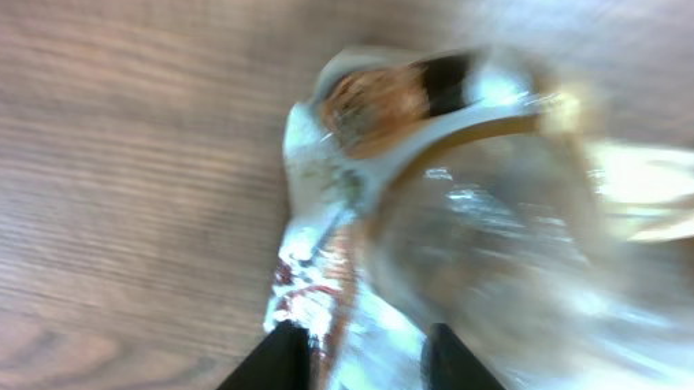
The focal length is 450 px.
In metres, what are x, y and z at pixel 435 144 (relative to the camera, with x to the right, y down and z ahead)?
(0.024, -0.014, 0.120)

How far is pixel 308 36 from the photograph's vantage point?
0.13 m

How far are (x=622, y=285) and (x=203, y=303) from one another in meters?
0.14

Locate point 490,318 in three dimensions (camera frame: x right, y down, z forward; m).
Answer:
(0.045, 0.038, 0.136)

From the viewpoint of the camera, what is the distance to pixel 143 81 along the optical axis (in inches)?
5.55

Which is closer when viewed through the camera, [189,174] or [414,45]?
[414,45]

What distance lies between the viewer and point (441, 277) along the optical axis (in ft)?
0.44

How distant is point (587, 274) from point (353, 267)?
0.07 metres

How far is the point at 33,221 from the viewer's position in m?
0.16

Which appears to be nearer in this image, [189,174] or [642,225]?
[642,225]

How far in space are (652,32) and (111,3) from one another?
0.15 metres

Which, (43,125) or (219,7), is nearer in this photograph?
(219,7)

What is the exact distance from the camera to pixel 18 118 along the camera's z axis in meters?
0.15

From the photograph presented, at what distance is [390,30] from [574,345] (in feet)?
0.37

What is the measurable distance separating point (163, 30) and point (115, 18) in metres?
0.02

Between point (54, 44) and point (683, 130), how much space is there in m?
0.19

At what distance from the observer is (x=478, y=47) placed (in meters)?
0.12

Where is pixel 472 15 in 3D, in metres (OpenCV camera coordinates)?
(0.035, -0.049, 0.120)

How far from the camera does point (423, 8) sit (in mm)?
121

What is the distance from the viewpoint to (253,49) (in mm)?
132

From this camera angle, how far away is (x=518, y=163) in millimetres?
122
